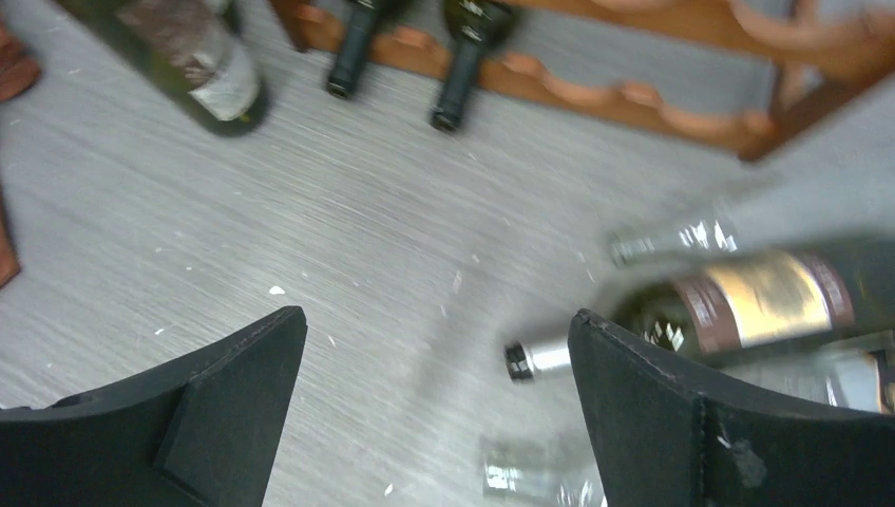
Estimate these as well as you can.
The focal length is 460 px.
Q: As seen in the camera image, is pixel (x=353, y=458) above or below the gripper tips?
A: Pixel (x=353, y=458) appears below the gripper tips in the camera image.
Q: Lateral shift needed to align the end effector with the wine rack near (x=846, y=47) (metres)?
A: Probably 0.230m right.
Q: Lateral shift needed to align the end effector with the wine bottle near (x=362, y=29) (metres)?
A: Probably 0.063m left.
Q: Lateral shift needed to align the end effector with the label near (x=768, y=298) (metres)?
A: Probably 0.215m right.
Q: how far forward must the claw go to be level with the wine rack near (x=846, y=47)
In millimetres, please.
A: Something like 171mm.
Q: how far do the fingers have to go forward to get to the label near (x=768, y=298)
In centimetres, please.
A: Around 8.6cm to go.
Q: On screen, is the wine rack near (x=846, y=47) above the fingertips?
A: Yes.
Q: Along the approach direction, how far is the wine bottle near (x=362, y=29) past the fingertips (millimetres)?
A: Still 310mm.
